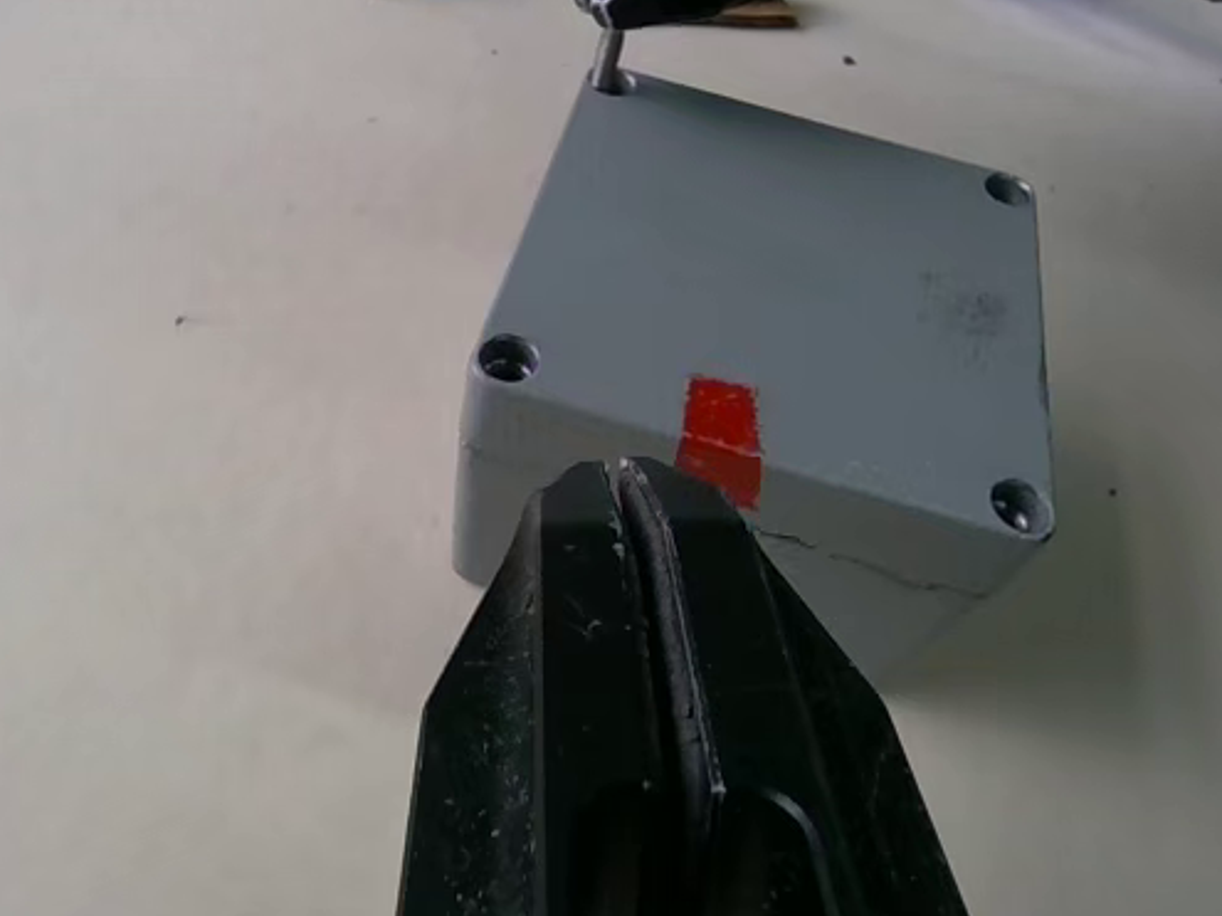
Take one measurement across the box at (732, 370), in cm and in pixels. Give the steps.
True size ≈ 7.7 cm
Edge pixels: (489, 313), (1052, 446)
Size in pixels = √((1052 − 489)² + (446 − 313)²) = 578 px
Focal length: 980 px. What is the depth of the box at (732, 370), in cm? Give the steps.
Distance from the camera = focal length × true size ÷ size in pixels = 980 × 7.7 ÷ 578 = 13.1 cm
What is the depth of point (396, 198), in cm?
22.1
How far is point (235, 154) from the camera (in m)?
0.223
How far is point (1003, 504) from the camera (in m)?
0.125
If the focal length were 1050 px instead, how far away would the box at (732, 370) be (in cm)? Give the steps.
Distance from the camera = focal length × true size ÷ size in pixels = 1050 × 7.7 ÷ 578 = 14.0 cm
